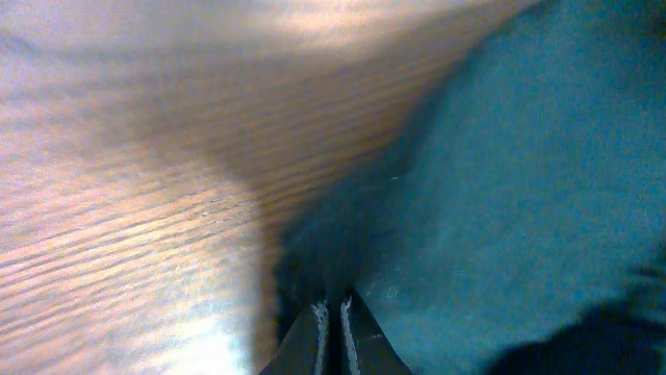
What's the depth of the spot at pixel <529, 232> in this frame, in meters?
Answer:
0.236 meters
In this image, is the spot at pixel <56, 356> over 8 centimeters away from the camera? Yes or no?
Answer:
yes
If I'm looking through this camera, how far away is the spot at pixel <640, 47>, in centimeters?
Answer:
26.5 centimeters
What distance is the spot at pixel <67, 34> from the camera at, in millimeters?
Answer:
183 millimeters
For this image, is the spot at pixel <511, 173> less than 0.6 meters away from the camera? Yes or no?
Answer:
yes
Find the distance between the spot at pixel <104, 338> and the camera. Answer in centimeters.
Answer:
17.8 centimeters
